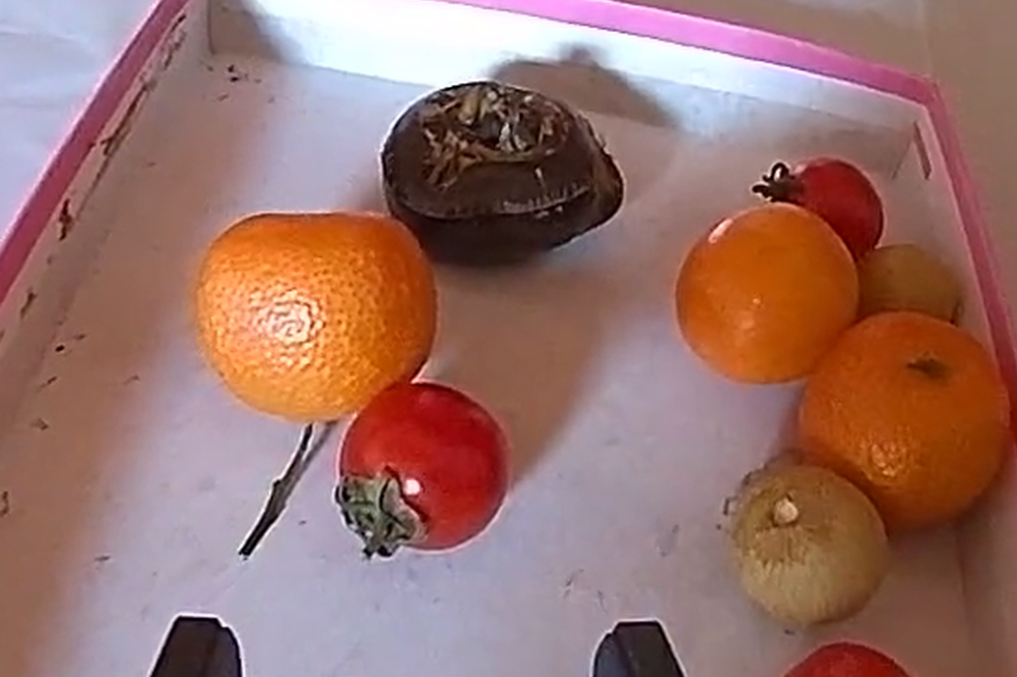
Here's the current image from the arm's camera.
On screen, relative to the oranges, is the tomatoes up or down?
down
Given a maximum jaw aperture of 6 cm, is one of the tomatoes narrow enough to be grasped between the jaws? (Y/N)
Y
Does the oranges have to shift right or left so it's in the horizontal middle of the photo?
right
